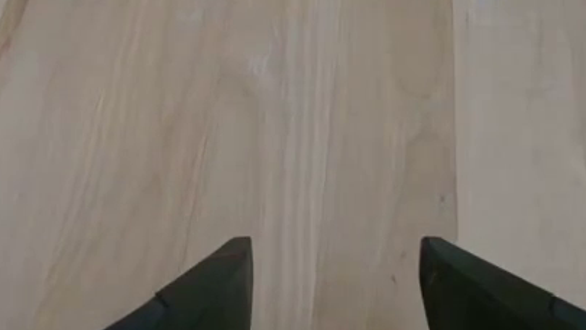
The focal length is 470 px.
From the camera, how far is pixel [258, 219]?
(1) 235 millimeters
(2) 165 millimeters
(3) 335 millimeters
2
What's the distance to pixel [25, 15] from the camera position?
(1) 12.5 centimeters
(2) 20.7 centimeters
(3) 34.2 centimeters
2
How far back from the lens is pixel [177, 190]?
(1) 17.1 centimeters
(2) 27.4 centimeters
1
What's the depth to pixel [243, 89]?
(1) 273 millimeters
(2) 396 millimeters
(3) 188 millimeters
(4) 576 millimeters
3
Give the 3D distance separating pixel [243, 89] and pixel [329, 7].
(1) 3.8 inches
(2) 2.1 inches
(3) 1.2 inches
2
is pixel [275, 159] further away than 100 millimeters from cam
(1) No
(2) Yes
2
